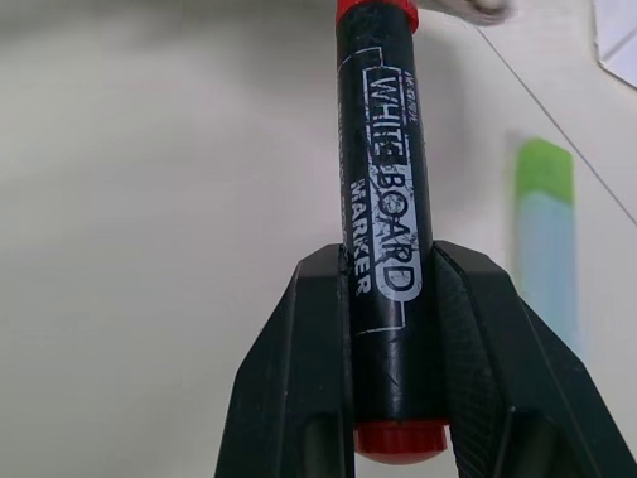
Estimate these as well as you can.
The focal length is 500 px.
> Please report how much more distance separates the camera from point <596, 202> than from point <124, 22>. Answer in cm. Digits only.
5.9
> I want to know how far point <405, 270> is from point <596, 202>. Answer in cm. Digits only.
22.6
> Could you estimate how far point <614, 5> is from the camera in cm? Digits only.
34.1
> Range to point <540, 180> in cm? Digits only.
25.2
